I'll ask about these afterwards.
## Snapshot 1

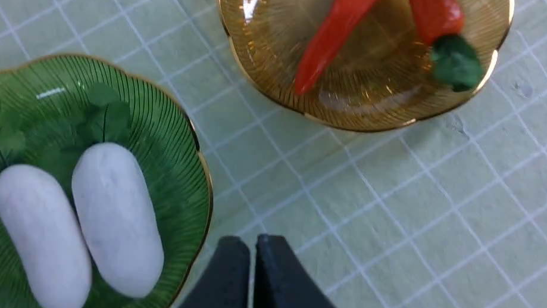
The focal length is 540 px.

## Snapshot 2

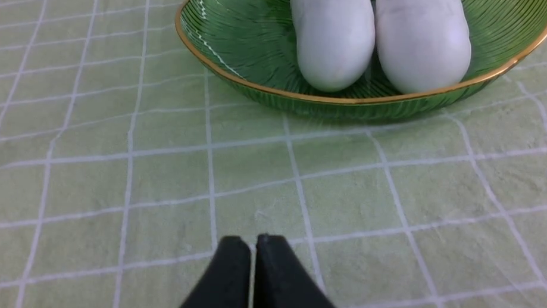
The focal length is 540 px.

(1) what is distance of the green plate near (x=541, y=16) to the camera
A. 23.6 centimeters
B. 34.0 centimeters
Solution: B
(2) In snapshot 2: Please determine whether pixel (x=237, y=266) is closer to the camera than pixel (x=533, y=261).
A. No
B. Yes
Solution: B
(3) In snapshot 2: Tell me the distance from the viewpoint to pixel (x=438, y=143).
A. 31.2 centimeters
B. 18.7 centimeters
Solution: A
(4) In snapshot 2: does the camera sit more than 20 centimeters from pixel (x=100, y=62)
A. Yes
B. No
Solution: A
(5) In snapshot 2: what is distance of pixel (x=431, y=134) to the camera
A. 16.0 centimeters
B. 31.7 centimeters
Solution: B
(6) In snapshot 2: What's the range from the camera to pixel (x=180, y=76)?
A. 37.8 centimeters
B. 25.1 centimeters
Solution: A
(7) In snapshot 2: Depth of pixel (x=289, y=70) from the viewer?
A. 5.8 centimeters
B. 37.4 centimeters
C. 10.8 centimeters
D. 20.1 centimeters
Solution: B
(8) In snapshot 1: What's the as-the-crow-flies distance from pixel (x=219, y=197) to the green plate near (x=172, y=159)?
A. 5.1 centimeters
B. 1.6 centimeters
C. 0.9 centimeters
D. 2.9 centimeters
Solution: A
